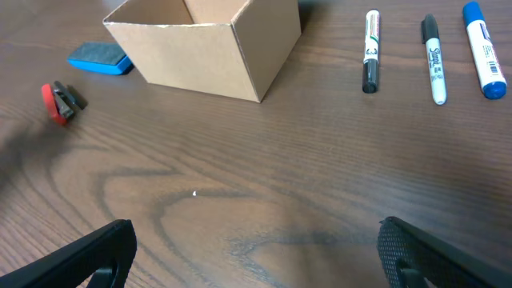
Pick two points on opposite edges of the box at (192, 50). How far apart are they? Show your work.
True size ~ 21.3 cm
Edge pixels: (124, 50), (290, 50)
Apparent size = 290 - 124 = 166 px
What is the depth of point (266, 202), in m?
0.225
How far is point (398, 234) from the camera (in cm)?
8.3
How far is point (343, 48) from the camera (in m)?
0.317
